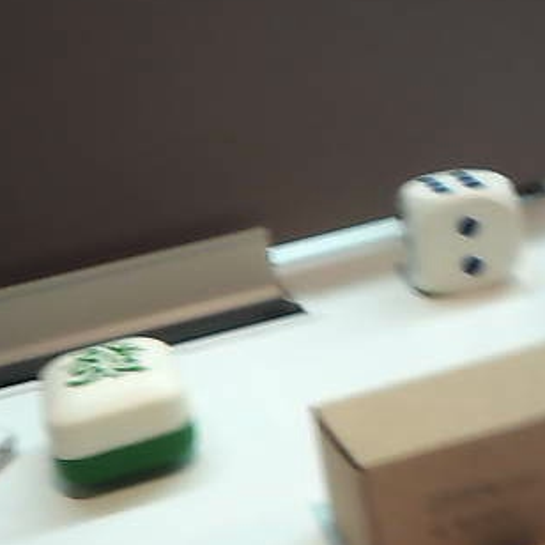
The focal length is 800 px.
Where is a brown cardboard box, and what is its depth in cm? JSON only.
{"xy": [537, 446], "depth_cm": 34.7}
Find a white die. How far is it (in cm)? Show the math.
Pixel: (462, 216)
Endpoints: (453, 169), (471, 288)
Size in the image = √((471 - 453)² + (288 - 169)²) = 120 px
Actual size ≈ 10.2 cm
Distance = focal length × actual size / size in the image = 800 × 10.2 / 120 = 68.0 cm
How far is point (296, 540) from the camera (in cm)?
40.2
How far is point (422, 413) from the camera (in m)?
0.364
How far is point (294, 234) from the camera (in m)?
0.780
